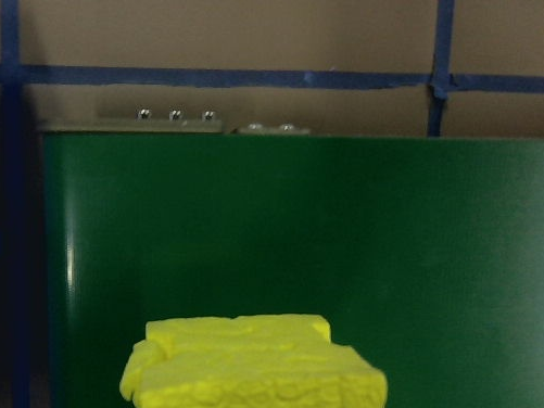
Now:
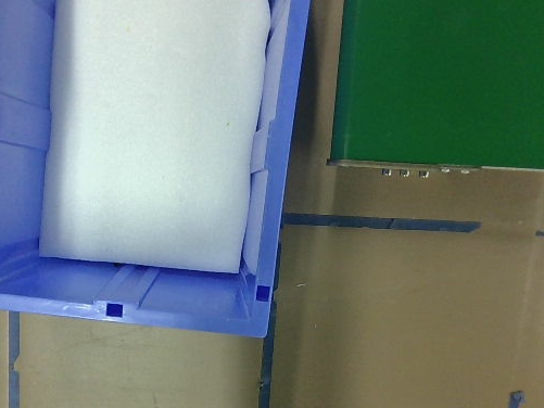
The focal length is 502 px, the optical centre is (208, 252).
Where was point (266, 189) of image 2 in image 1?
out of view
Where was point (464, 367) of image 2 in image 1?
out of view
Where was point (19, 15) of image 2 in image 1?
out of view
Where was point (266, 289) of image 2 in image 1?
out of view
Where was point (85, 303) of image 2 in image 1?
out of view
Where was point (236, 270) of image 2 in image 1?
out of view
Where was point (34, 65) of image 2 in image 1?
out of view
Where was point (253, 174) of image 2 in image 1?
out of view
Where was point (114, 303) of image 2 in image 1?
out of view
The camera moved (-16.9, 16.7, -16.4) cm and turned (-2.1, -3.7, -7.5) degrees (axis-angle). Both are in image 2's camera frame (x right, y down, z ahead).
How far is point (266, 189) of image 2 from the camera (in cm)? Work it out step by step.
Same point in image 1: out of view, so can't triangulate
Estimated depth ≈ 31.8 cm
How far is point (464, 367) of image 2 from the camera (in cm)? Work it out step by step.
Same point in image 1: out of view, so can't triangulate
Estimated depth ≈ 47.2 cm
